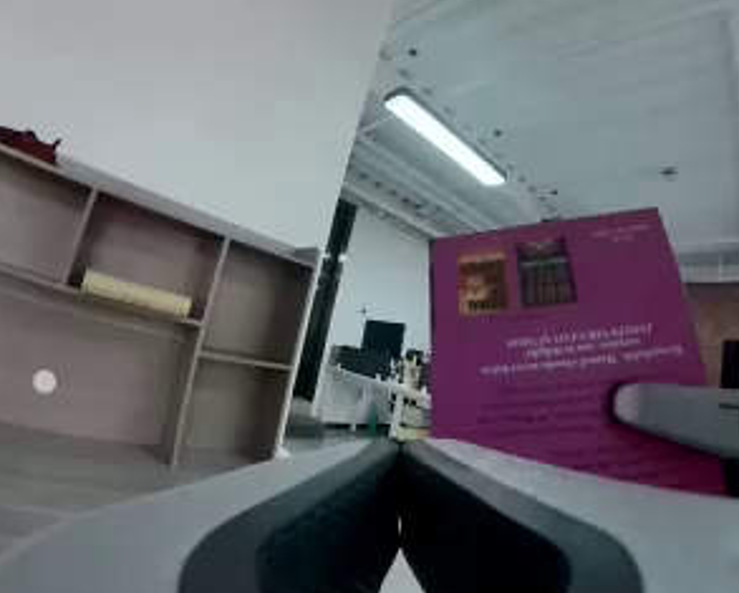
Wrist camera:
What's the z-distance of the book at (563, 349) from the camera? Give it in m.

Approx. 0.218 m.

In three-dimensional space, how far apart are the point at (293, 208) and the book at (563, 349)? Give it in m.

Approx. 1.022 m.

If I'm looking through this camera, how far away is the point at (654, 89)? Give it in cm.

Approx. 182.8 cm.

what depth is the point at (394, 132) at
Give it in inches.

Approx. 118.1 in.

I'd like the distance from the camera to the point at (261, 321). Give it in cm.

Approx. 108.4 cm.

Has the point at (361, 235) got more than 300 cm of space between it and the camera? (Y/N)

Y.

